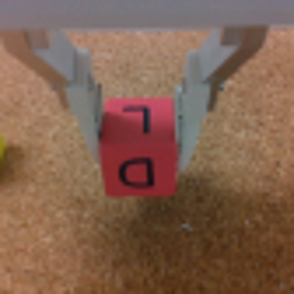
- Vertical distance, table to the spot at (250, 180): 0.000 m.
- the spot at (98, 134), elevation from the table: 0.039 m.
